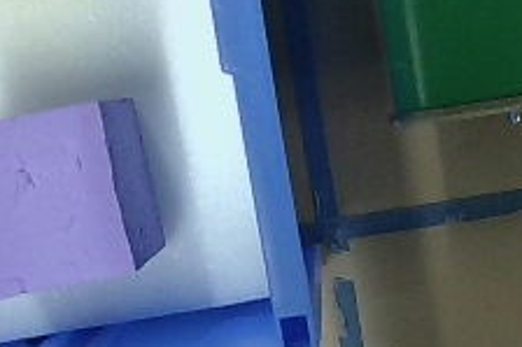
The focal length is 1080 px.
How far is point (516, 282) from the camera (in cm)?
44.7
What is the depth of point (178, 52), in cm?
41.9
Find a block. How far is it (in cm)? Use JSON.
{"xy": [47, 187], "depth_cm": 36.3}
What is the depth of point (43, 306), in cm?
42.2
